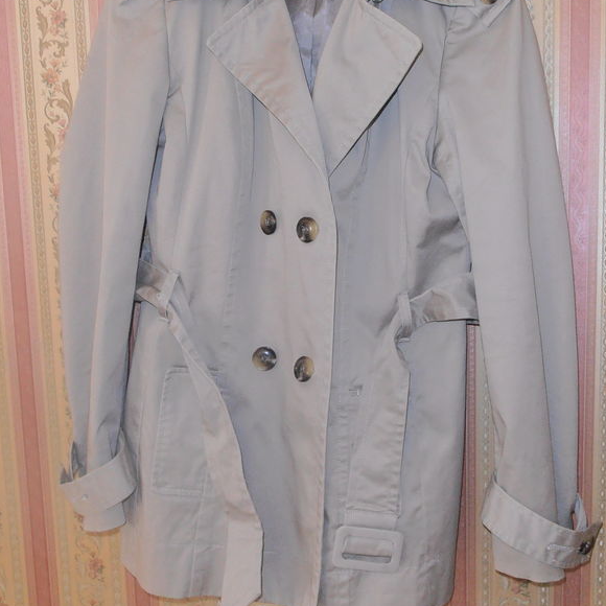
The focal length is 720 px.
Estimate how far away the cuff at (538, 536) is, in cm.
79.6
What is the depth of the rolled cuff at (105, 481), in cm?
85.3
